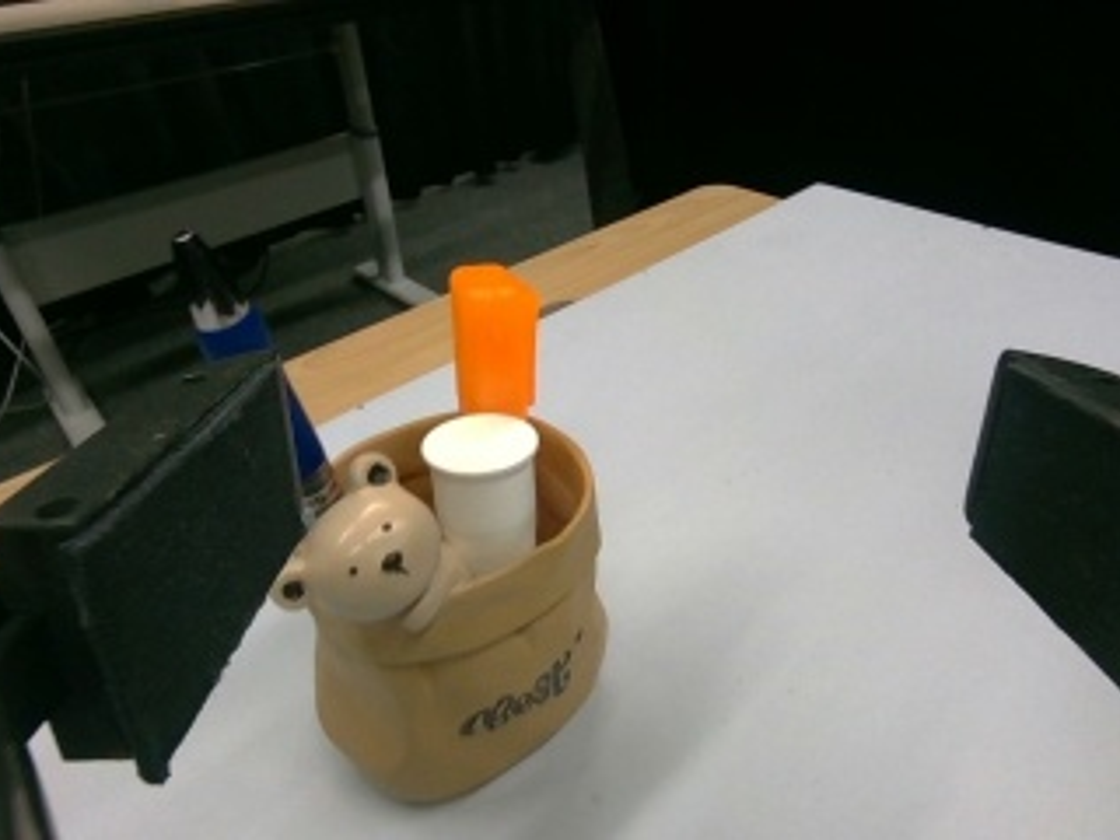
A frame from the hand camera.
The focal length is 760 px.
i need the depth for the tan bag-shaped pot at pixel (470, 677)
Roughly 180 millimeters
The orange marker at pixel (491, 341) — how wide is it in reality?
Roughly 21 millimeters
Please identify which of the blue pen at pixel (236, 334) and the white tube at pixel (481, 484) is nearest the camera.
The blue pen
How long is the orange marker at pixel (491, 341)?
Roughly 37 millimeters
